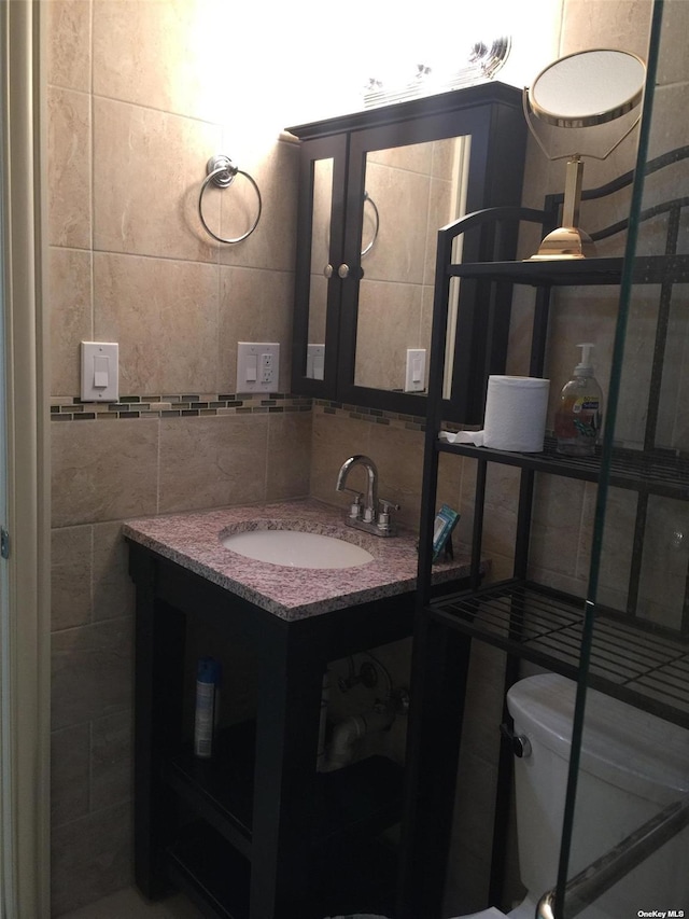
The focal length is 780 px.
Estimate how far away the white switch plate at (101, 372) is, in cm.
163.0
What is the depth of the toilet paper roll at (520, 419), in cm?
121.6
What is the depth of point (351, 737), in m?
1.815
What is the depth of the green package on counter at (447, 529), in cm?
149.5
